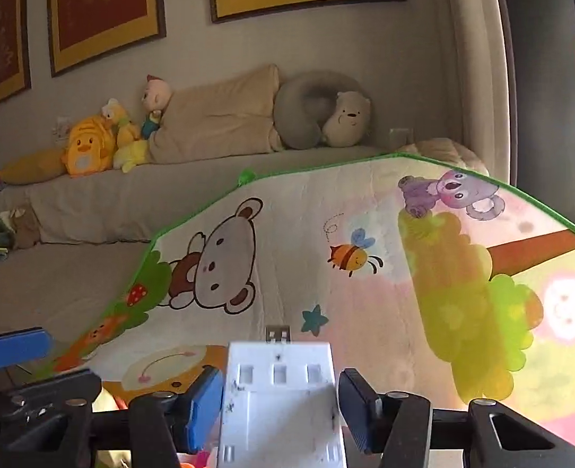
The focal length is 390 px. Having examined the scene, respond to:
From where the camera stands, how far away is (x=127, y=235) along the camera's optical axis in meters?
1.425

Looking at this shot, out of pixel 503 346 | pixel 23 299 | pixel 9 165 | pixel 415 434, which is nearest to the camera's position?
pixel 415 434

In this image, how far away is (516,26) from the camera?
0.744 m

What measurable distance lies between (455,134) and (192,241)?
2.213 ft

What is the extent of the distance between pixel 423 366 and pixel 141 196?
120.0 centimetres

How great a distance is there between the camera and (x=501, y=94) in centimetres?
68.0

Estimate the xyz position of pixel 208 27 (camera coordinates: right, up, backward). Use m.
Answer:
(-0.295, 0.799, -1.355)

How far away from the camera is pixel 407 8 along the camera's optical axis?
1.144m

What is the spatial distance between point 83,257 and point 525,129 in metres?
1.438

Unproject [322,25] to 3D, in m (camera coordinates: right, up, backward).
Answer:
(0.124, 0.731, -1.245)

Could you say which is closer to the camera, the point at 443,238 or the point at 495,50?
the point at 443,238

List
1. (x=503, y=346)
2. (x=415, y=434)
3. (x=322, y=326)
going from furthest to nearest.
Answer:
1. (x=322, y=326)
2. (x=503, y=346)
3. (x=415, y=434)

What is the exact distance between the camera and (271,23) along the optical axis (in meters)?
1.288

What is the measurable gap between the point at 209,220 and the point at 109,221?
0.831 metres

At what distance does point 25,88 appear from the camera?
1682mm

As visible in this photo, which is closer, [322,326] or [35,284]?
[322,326]

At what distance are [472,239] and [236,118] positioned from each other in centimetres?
99.2

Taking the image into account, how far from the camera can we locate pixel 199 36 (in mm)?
1373

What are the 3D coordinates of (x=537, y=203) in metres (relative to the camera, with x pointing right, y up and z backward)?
(0.338, 0.051, -0.460)

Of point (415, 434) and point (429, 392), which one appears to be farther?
point (429, 392)

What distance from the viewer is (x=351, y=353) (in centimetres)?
49.9

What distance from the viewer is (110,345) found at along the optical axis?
64.8 cm

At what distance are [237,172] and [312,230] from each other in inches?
27.05
